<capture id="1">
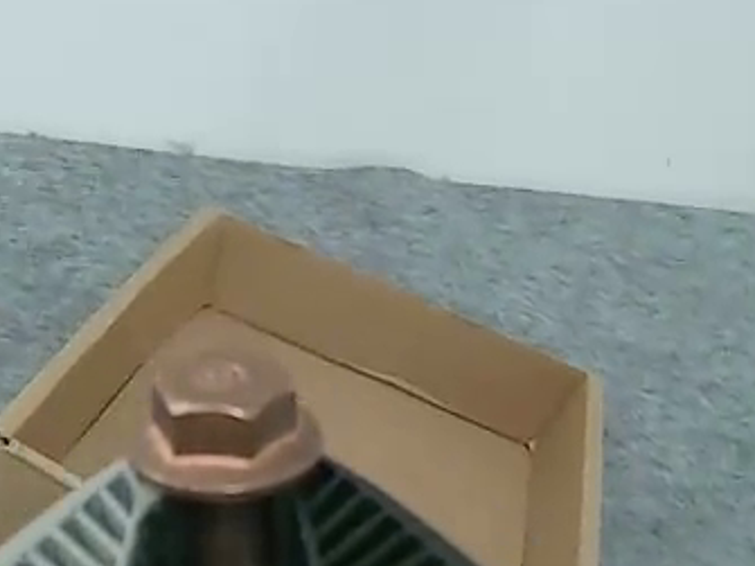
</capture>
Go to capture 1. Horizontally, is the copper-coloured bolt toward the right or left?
left
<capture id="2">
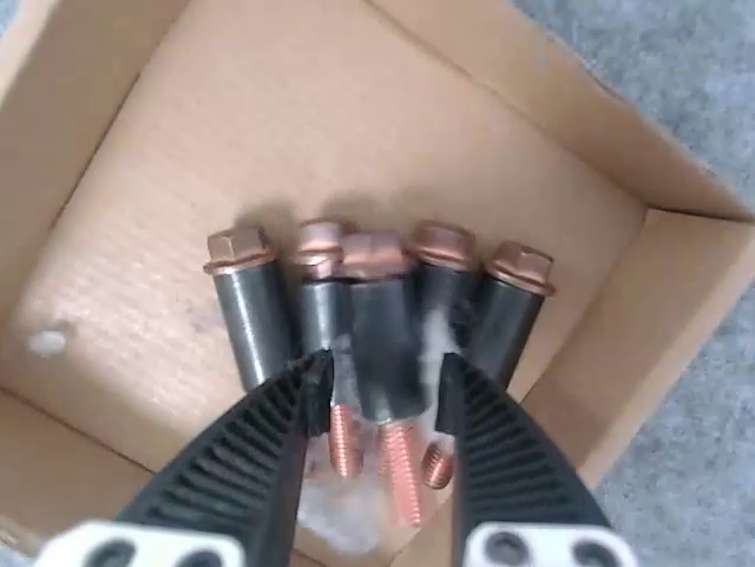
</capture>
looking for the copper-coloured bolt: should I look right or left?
right
